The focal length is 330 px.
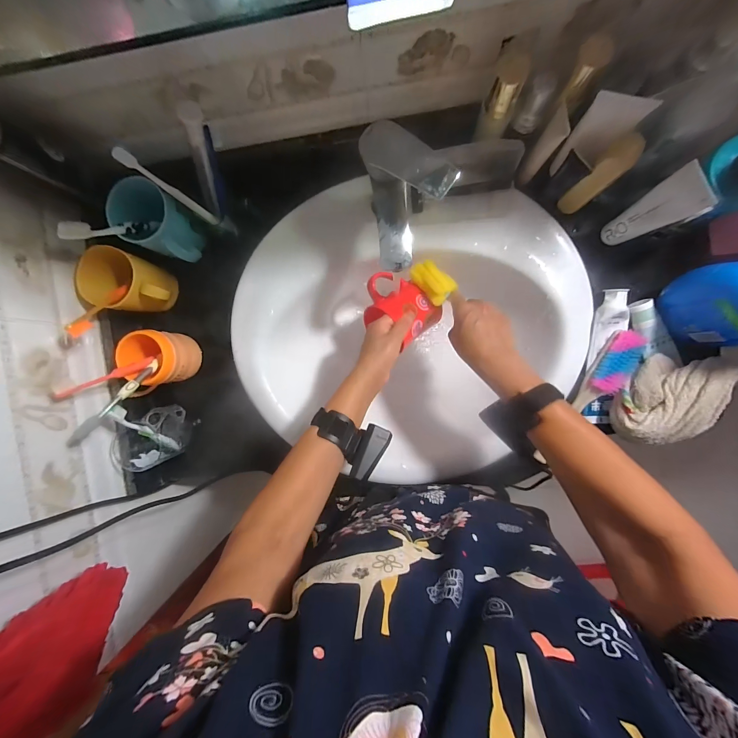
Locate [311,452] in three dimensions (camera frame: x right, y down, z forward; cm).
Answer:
(-6.5, 9.4, 37.0)

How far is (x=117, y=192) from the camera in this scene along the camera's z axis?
1.416 ft

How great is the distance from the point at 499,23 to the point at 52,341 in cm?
63.0

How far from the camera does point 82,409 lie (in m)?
0.448

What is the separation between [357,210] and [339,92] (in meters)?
0.136

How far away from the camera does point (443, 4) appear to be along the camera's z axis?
16.7cm

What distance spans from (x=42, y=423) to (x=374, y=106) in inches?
22.48

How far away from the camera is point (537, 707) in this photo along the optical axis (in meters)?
0.154

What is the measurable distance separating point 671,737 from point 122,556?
602mm

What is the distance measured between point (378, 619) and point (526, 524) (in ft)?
0.643

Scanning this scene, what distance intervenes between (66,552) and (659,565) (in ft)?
1.999

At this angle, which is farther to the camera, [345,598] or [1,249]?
[1,249]

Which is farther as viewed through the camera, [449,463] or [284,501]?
[449,463]

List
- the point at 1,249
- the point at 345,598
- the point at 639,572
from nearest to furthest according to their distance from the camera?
the point at 345,598 < the point at 639,572 < the point at 1,249

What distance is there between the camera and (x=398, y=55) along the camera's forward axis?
1.169ft

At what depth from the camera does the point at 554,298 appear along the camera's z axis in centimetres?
48.1

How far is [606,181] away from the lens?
15.57 inches

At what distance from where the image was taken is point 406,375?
0.648 meters

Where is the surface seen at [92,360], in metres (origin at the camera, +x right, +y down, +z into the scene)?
(-0.397, -0.012, 0.473)

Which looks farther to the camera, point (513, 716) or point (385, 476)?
point (385, 476)

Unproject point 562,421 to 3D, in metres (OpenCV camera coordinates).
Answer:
(0.189, 0.051, 0.320)

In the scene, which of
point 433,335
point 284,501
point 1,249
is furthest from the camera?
point 433,335

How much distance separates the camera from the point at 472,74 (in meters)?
0.382
